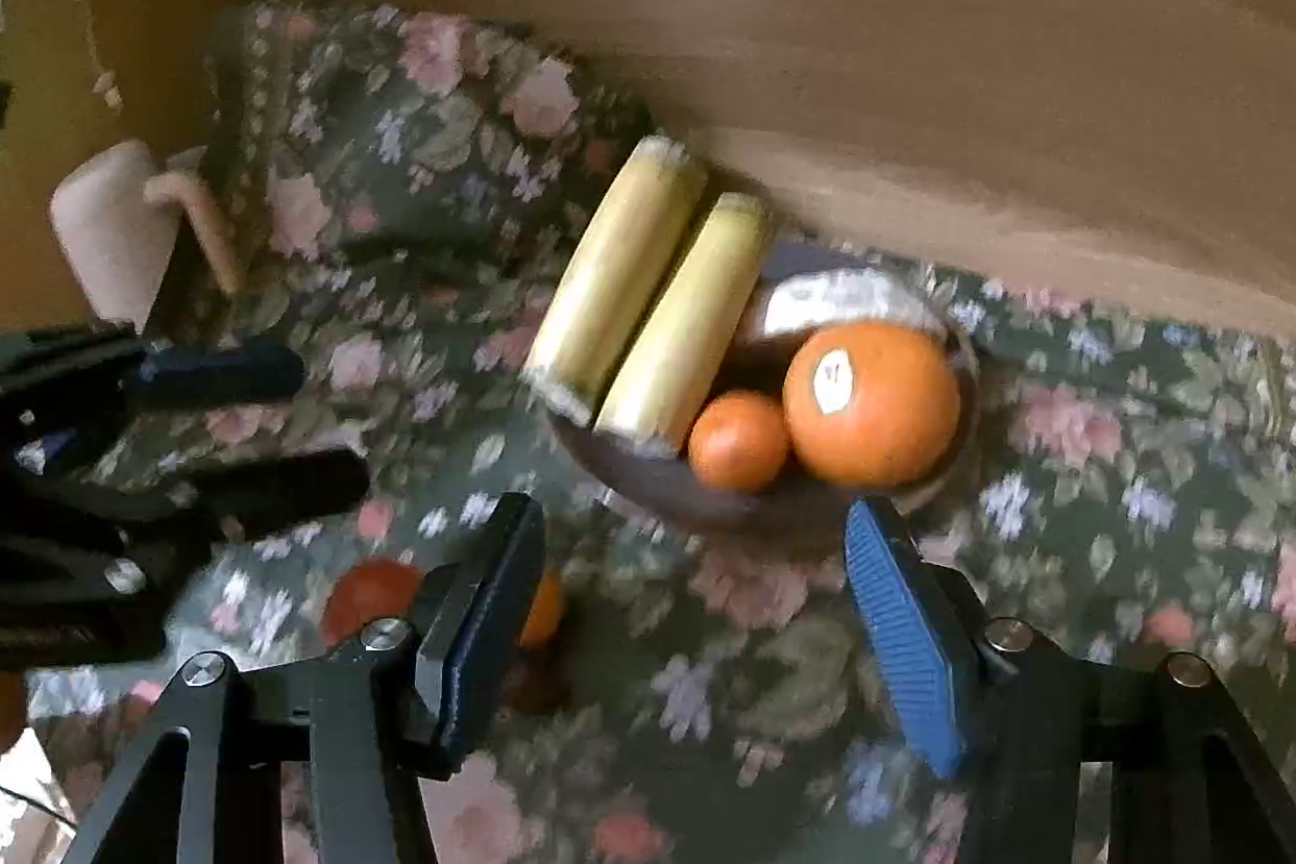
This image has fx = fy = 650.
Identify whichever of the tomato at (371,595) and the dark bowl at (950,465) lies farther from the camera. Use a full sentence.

Between the tomato at (371,595) and the dark bowl at (950,465), the one lying at greater depth is the dark bowl.

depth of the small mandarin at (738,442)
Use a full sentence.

The estimated depth of the small mandarin at (738,442) from the camera is 22.2 centimeters.

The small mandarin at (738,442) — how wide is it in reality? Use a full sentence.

The small mandarin at (738,442) has a width of 3.6 centimeters.

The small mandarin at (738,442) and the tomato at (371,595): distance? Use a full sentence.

A string stretched from the small mandarin at (738,442) to the tomato at (371,595) would measure 13.0 centimeters.

